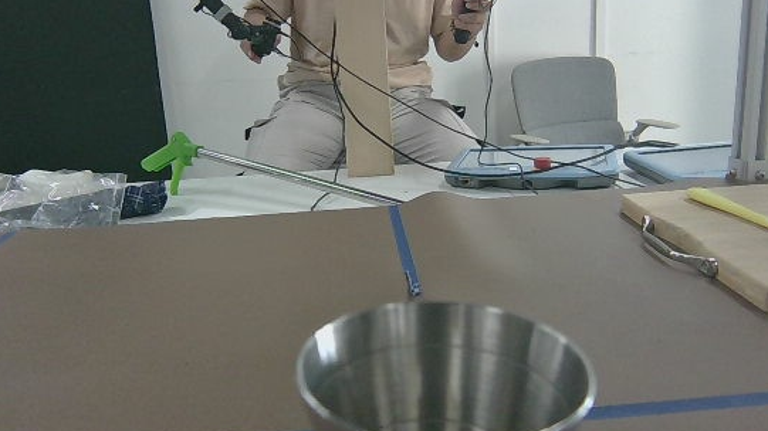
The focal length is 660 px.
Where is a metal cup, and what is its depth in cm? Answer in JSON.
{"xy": [446, 409], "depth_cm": 27.0}
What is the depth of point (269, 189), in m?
1.25
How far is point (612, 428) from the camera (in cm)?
30.7
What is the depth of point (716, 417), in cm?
30.9
